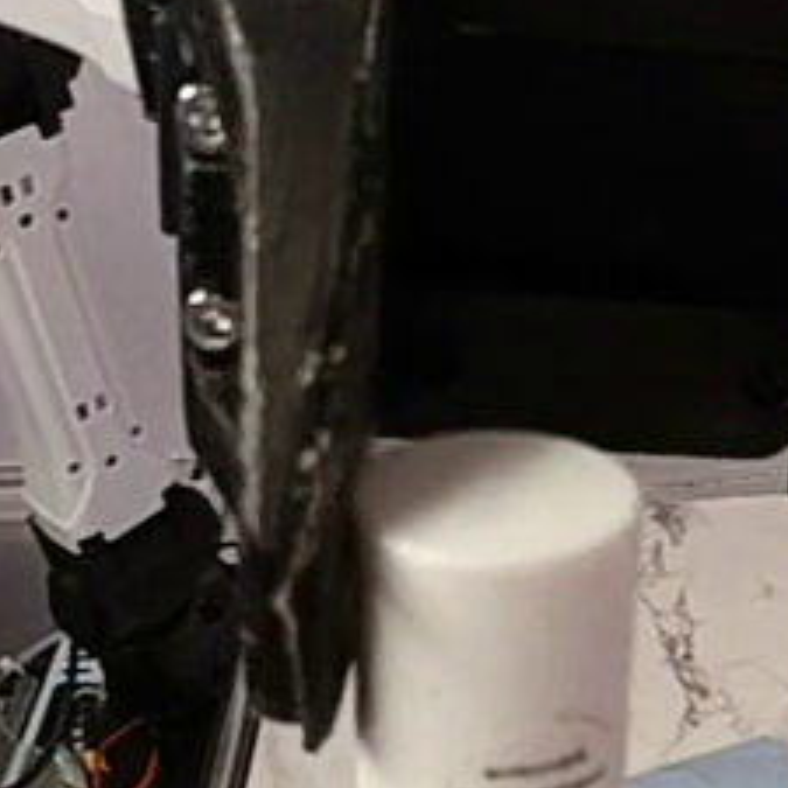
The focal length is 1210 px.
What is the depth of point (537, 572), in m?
0.07
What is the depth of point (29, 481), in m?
0.53
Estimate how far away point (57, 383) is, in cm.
49.6
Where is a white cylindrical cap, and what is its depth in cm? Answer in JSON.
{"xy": [502, 537], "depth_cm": 6.9}
